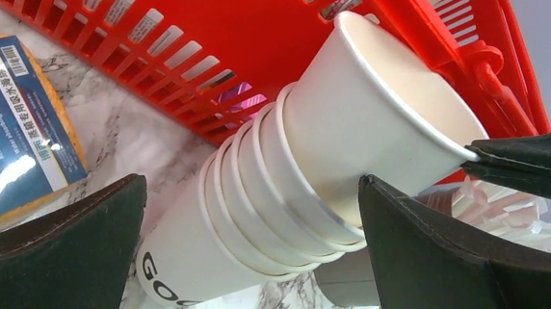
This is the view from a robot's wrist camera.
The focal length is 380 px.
The blue packet at <13, 122> left of the gripper? True or false?

true

What forward advance puts the fingertips level with the blue packet at <13, 122>? Report lengths in m.

0.067 m

